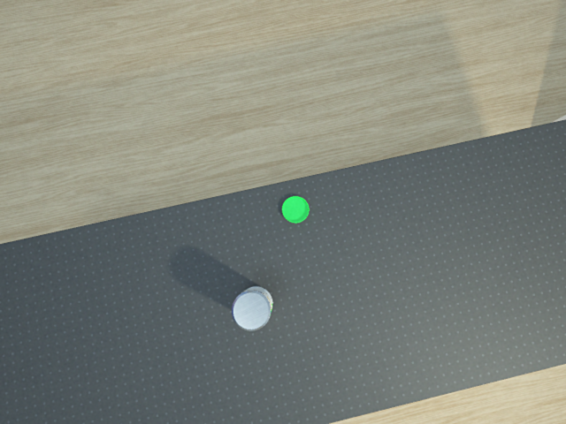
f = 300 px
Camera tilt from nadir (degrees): 10
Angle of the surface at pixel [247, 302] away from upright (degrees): 90
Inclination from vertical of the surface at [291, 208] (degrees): 90
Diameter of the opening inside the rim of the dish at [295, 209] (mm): 59
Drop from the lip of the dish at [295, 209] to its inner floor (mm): 7
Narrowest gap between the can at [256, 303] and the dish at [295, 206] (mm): 161
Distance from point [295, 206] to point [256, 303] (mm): 246
